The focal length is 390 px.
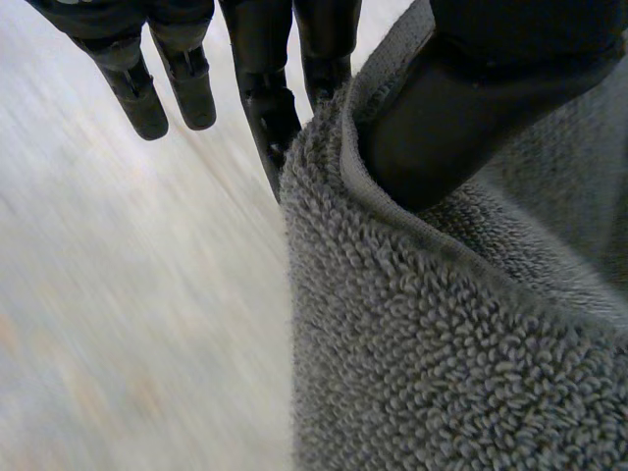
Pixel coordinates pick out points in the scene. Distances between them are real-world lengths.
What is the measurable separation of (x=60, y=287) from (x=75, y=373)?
0.116 metres

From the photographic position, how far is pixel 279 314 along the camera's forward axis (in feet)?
1.765

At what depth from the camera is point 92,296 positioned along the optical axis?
1.672 ft

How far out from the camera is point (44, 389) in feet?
1.521

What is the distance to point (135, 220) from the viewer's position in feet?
1.829

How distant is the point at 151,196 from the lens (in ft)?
1.885

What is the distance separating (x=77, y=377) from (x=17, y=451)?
0.092 metres

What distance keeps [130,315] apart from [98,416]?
0.124 m

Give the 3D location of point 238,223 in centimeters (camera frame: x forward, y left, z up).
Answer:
(58.0, 11.4, 2.3)

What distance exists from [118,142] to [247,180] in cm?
21.0

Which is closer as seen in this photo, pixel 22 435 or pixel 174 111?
pixel 22 435

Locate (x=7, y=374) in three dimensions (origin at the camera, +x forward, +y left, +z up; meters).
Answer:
(0.464, 0.374, -0.165)

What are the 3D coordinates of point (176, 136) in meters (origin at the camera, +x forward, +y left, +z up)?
(0.619, 0.224, 0.164)

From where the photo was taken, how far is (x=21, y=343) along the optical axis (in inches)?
18.81

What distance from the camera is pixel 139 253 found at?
0.540m

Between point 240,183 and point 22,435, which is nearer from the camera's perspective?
point 22,435

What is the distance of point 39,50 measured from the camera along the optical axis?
639 millimetres

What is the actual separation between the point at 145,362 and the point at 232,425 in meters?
0.136

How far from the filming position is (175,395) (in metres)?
0.481

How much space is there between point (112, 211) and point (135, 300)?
140mm
